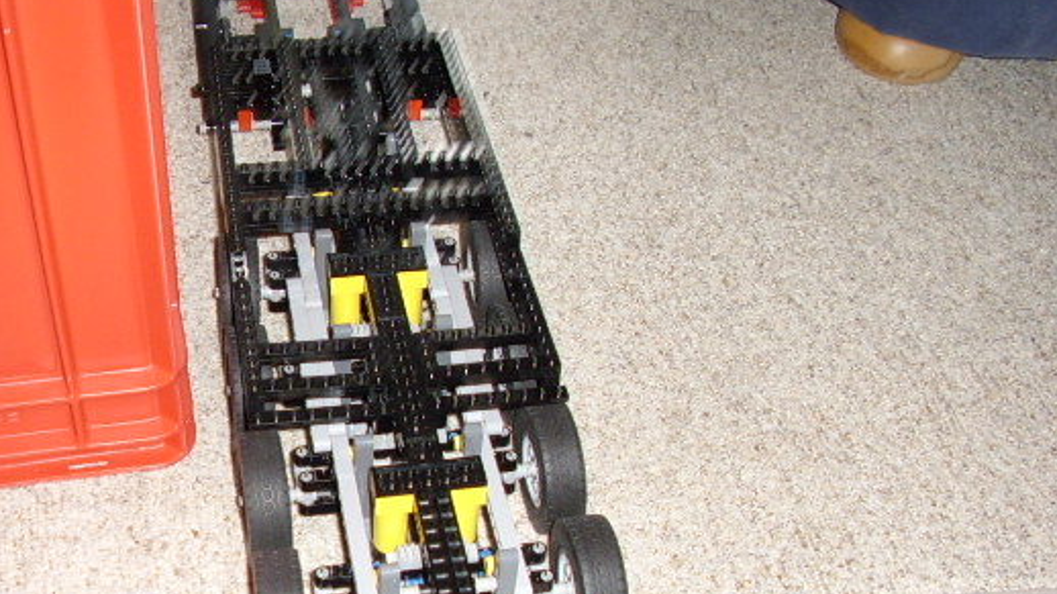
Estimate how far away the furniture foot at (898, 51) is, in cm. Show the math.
Edges: (834, 26), (954, 71)
True size ≈ 10.3 cm
Apparent size = √((954 − 834)² + (71 − 26)²) = 128 px
Focal length ≈ 1130 px
Depth = focal length × true size ÷ apparent size = 1130 × 10.3 ÷ 128 = 90.9 cm
